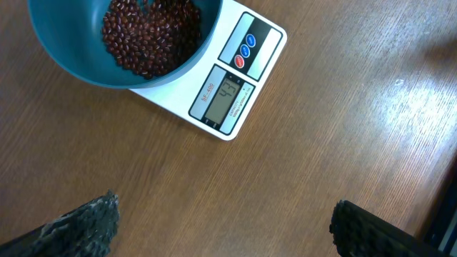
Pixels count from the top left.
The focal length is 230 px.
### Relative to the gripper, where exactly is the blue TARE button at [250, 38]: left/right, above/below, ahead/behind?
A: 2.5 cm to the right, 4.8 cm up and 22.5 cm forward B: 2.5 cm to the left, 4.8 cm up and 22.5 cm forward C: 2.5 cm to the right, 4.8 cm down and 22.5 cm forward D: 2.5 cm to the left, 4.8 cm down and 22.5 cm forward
A

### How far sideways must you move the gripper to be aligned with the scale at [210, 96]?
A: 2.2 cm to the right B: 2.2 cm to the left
B

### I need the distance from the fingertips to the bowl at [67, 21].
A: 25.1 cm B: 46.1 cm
A

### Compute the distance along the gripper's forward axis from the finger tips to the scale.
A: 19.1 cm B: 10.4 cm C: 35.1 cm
A

